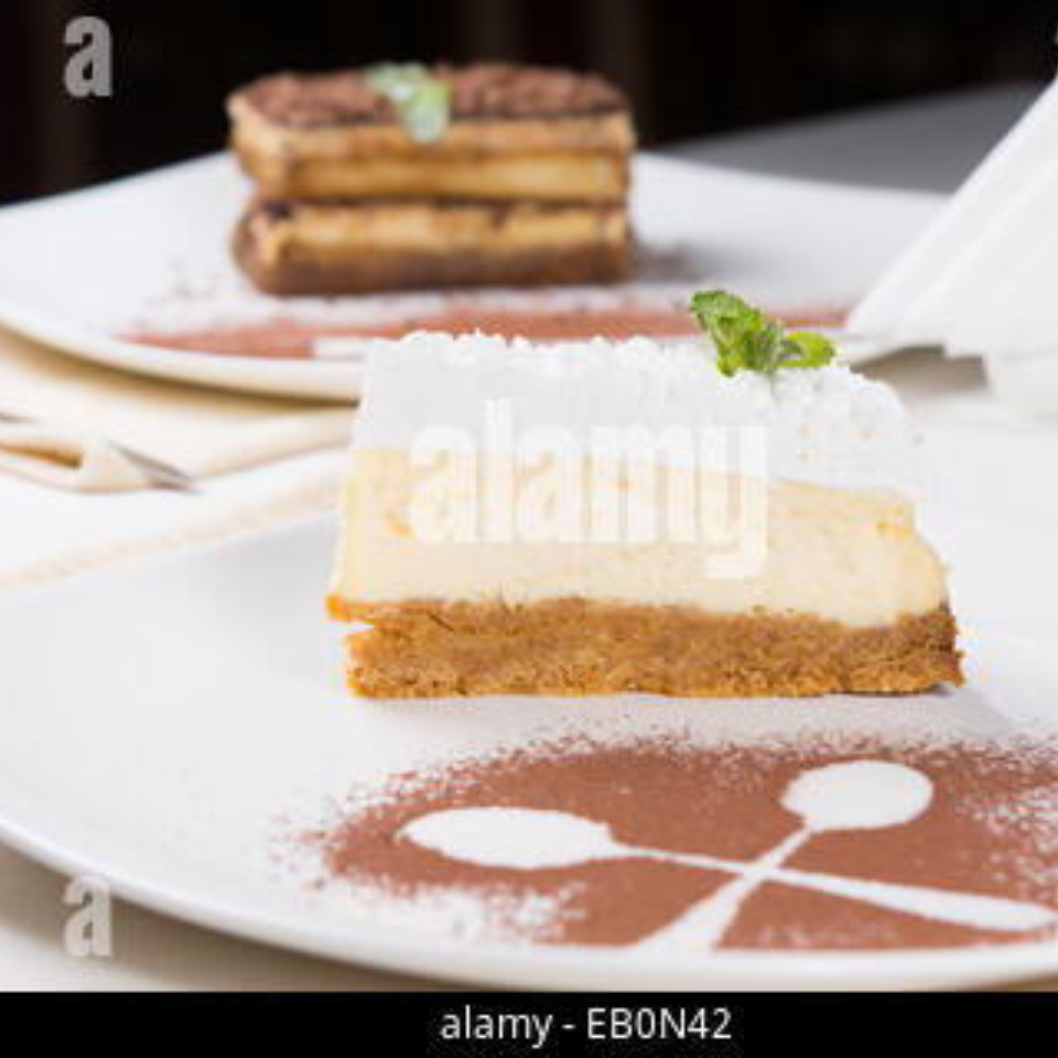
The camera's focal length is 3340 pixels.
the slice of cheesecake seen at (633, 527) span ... 0.100 m
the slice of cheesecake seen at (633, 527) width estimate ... 0.060 m
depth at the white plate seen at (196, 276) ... 0.860 m
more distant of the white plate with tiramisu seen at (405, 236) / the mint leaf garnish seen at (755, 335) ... the white plate with tiramisu
